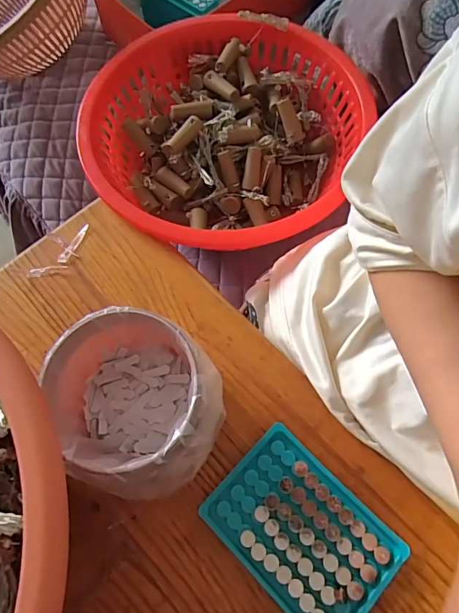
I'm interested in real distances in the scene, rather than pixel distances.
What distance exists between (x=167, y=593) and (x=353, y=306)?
0.27 m

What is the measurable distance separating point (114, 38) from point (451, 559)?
0.76 m

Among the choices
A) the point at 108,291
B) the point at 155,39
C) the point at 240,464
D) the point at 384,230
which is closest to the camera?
the point at 384,230

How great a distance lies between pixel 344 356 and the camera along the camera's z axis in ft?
1.21

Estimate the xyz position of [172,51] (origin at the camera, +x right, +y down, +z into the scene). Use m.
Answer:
(-0.074, -0.334, 0.542)

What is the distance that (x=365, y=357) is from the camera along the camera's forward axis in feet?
1.17

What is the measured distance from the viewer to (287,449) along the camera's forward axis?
1.158ft

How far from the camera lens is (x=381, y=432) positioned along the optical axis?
1.122 feet

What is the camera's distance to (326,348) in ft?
1.23

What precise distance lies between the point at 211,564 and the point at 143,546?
5.5 cm

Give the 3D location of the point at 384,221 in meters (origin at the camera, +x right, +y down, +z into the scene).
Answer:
(0.104, -0.058, 0.284)

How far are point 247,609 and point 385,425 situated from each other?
170mm

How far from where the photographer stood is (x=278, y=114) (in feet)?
1.74

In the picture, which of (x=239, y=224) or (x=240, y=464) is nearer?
(x=240, y=464)

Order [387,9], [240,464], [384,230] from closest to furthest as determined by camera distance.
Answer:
[384,230] < [240,464] < [387,9]

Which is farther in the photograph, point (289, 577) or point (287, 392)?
point (287, 392)

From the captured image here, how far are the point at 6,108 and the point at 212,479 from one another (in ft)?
2.00

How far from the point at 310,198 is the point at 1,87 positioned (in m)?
0.51

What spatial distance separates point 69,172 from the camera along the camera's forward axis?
1.936 ft

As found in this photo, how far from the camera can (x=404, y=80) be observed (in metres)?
0.49

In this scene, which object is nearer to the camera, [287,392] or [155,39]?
[287,392]

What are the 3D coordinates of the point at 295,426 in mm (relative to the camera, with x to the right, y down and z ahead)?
(57, 102, 369)

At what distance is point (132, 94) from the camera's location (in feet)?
1.75
